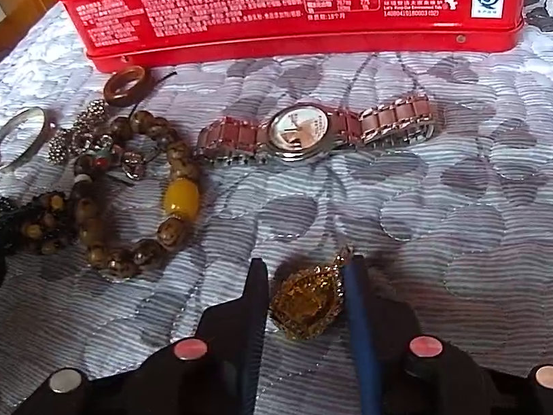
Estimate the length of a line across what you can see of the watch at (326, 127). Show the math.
True size ≈ 9.7 cm
Edge pixels: (196, 149), (435, 110)
Apparent size = √((435 − 196)² + (149 − 110)²) = 242 px
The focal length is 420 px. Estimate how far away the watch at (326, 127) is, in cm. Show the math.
Depth = focal length × true size ÷ apparent size = 420 × 9.7 ÷ 242 = 16.8 cm
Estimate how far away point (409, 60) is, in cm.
19.3
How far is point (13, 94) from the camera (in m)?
0.249
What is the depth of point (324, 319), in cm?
11.7
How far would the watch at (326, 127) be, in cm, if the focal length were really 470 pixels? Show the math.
Depth = focal length × true size ÷ apparent size = 470 × 9.7 ÷ 242 = 18.8 cm
